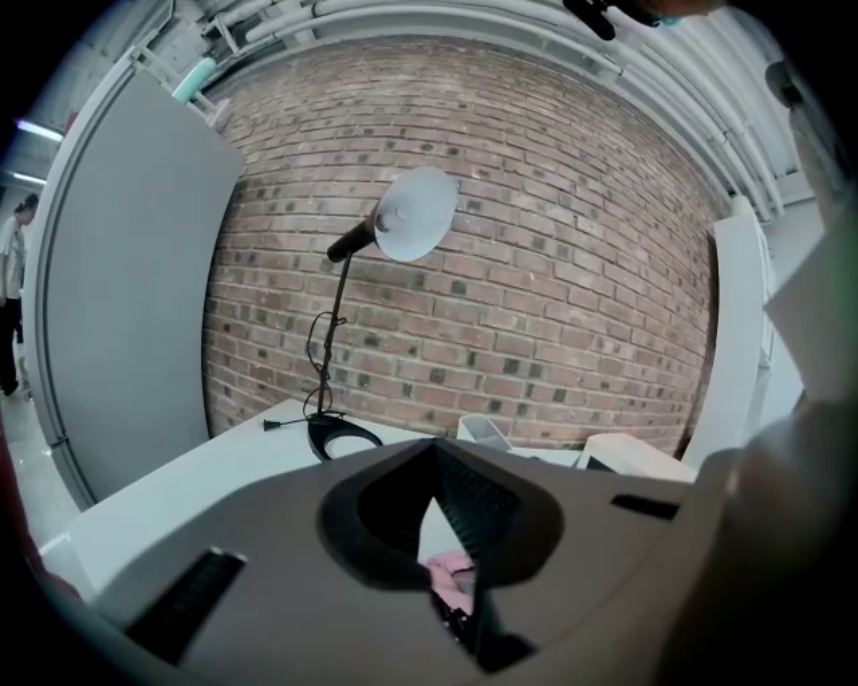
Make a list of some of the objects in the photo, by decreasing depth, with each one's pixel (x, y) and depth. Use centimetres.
1. white plastic container: [479, 429]; 48.8 cm
2. black desk lamp: [413, 216]; 31.1 cm

